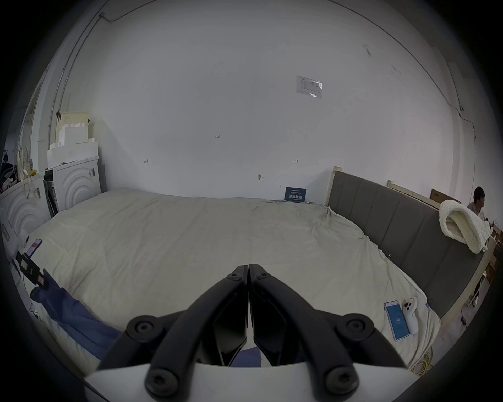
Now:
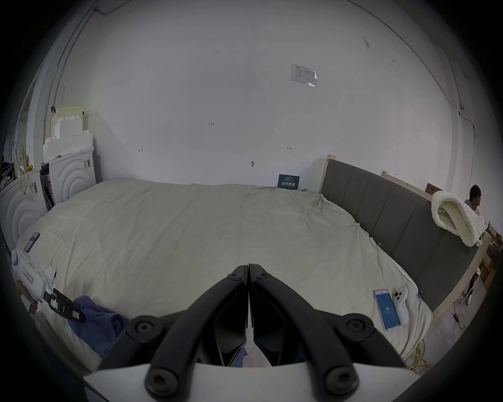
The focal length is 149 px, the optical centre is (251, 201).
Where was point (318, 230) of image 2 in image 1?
[327, 244]
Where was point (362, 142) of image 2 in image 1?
[367, 153]
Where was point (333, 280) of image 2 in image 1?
[345, 294]
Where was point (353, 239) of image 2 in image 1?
[362, 251]
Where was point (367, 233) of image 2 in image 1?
[376, 246]
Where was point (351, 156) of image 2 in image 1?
[357, 167]
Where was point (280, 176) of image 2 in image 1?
[287, 189]
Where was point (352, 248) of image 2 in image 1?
[362, 261]
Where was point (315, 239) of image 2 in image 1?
[325, 253]
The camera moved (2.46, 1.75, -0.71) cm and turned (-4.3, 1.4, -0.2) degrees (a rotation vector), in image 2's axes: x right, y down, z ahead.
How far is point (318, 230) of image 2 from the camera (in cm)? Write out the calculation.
In image 1: (327, 244)
Lens distortion: too large to triangulate
Depth: about 61.0 cm
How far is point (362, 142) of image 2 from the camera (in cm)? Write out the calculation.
In image 1: (367, 153)
Lens distortion: too large to triangulate
Depth: about 105.1 cm
